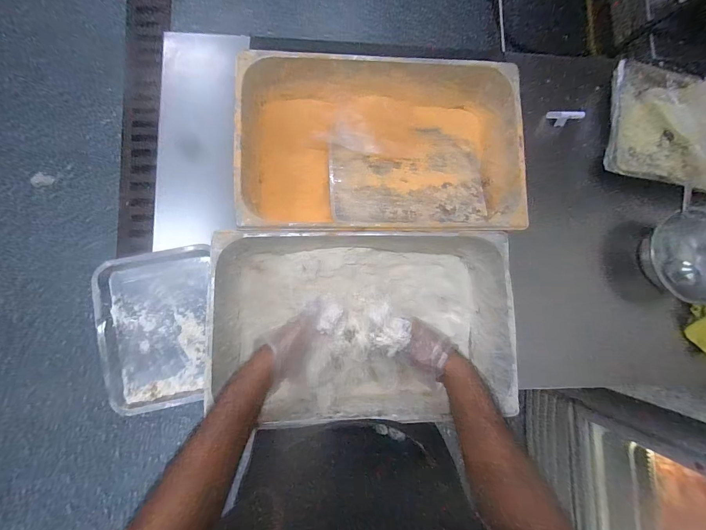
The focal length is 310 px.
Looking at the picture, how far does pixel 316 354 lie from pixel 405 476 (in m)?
0.214

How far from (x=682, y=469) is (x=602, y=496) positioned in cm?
37.2

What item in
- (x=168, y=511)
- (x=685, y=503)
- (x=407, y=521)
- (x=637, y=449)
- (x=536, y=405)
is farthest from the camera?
(x=536, y=405)

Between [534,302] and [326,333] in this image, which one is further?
[534,302]

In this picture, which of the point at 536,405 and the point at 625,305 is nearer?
the point at 625,305

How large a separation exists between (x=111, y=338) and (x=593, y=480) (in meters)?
1.652

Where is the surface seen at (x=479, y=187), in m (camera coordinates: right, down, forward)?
(0.268, -0.164, 0.653)

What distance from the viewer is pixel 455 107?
0.706m

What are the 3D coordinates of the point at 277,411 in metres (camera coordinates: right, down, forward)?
(-0.129, 0.248, 0.524)

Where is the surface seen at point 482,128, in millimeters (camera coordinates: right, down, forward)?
(286, -302, 682)

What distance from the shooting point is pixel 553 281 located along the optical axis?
48.77 inches

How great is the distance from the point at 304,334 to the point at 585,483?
4.690 feet

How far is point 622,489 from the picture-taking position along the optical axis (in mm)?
1082

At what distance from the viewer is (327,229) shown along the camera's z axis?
544 mm

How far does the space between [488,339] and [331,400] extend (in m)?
0.324

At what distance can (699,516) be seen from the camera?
0.871 metres

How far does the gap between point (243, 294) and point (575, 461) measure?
145.6 centimetres

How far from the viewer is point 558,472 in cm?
128.9

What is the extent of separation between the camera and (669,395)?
897 mm

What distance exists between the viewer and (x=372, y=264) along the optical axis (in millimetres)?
631

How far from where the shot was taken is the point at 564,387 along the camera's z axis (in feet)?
4.166

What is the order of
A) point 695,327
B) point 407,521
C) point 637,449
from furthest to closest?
1. point 637,449
2. point 695,327
3. point 407,521
